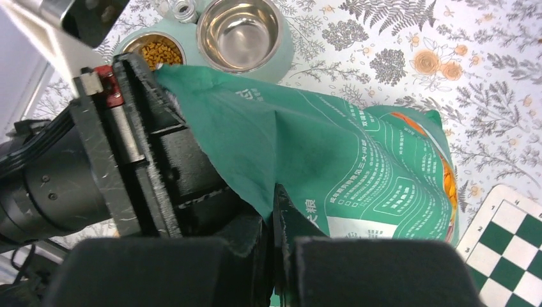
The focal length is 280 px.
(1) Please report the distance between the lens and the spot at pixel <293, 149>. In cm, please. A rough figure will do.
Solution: 16
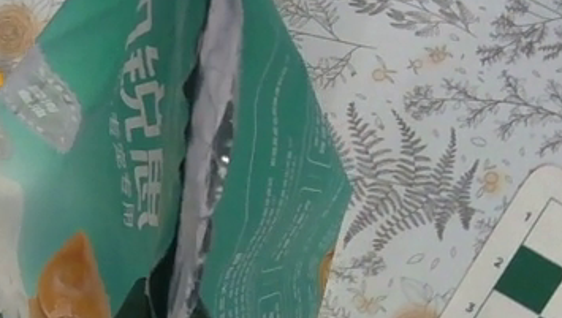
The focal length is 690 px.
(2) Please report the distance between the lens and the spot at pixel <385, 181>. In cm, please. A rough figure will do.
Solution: 50
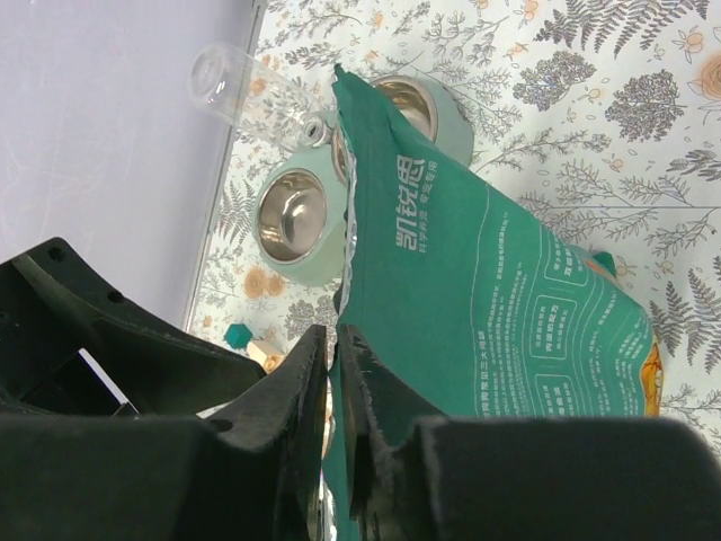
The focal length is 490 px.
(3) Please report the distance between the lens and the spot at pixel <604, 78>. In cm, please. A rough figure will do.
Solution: 46
